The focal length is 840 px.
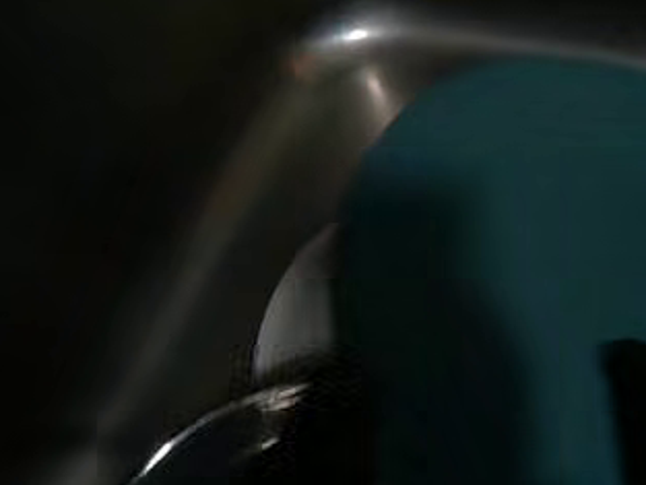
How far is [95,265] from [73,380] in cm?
4.3

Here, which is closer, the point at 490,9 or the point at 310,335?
the point at 310,335

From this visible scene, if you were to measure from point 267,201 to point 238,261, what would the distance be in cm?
3.1

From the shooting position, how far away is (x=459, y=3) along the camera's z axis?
1.272ft

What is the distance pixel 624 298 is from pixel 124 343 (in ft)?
0.628

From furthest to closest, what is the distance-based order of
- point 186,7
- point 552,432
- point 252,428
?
point 186,7
point 252,428
point 552,432

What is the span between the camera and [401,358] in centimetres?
22.6

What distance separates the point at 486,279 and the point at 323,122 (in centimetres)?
17.1

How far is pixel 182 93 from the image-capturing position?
1.156 feet

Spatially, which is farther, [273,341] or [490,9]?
[490,9]

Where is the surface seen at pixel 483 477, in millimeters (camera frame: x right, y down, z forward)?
(40, 58, 206)

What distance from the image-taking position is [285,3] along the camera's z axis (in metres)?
0.389

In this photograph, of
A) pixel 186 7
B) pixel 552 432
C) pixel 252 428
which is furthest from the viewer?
pixel 186 7

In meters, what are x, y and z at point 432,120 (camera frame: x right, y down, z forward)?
(0.037, -0.041, 0.284)

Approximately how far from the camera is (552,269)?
0.242m

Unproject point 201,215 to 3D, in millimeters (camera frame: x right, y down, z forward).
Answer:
(-50, -11, 364)

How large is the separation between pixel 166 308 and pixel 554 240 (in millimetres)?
166

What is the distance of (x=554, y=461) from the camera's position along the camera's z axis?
0.673ft

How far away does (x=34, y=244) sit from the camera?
30.3 cm

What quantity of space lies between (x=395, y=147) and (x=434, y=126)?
15mm

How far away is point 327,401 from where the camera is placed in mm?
90

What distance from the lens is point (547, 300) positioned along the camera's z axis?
0.236m

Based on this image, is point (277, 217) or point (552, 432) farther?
point (277, 217)
